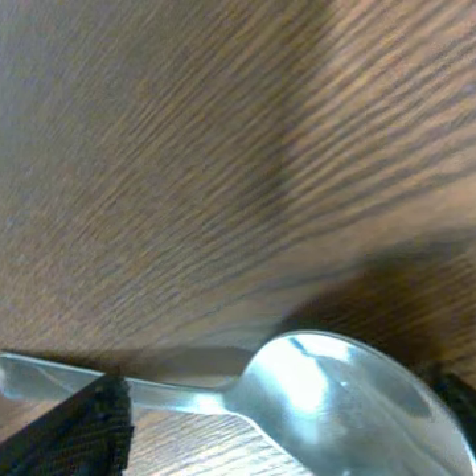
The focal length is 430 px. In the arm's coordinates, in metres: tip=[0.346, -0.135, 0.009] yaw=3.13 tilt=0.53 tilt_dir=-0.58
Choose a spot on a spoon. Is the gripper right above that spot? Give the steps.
Spoon: at (321, 389)
Going straight down, the gripper lands at: (299, 370)
Offset right in the image ≈ 0.006 m
Offset up in the image ≈ -0.004 m
Image right, in the arm's axes = (cos(yaw), sin(yaw)) = (cos(3.13), sin(3.13)) = (-1.000, 0.012)
Image up, in the arm's axes = (-sin(yaw), cos(yaw)) = (-0.012, -1.000)
Move = offset right × image right + offset up × image up = 0.006 × (-1.000, 0.012) + (-0.004) × (-0.012, -1.000) = (-0.006, 0.004) m
Goal = tip + move = (0.346, -0.135) + (-0.006, 0.004) = (0.340, -0.131) m
Distance to move = √((-0.006)² + 0.004²) = 0.007 m
Lined up (within 0.02 m)? 0.007 < 0.02, so yes
